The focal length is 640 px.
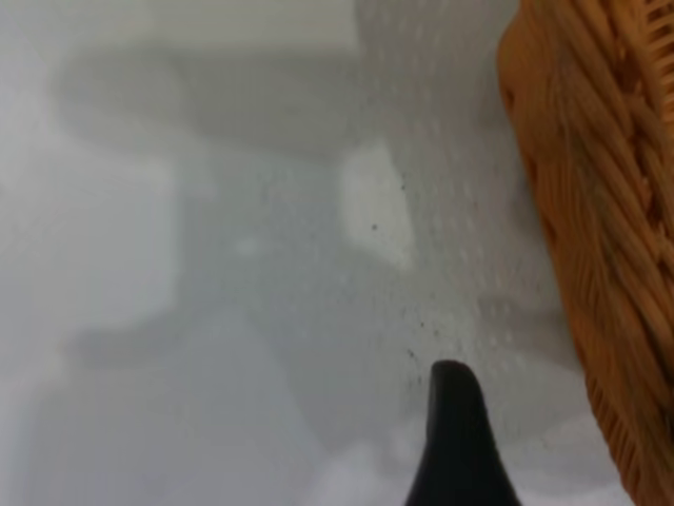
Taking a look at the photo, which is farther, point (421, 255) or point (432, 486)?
point (421, 255)

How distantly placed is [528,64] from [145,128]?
0.107 m

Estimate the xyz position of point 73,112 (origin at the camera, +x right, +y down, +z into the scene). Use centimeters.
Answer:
(-7.5, -4.1, 18.1)

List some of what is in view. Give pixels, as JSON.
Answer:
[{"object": "basket wall", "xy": [600, 211]}]

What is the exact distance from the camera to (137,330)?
7.57 inches

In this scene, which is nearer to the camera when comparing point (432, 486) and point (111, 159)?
point (432, 486)

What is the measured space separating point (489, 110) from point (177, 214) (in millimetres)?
102

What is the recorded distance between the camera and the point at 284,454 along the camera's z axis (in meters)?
0.206

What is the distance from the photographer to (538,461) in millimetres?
225

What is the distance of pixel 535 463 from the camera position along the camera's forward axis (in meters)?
0.225

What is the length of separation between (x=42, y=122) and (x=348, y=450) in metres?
0.134

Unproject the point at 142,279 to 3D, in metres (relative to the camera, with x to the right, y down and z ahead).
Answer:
(-0.059, 0.006, 0.191)

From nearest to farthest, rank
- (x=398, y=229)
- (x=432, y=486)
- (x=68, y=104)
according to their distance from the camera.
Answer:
(x=432, y=486), (x=68, y=104), (x=398, y=229)

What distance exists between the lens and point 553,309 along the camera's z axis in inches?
8.57

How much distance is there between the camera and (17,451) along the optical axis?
19.1cm

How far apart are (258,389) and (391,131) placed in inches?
3.56

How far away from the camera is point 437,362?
212mm

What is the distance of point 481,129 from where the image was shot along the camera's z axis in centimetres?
20.5
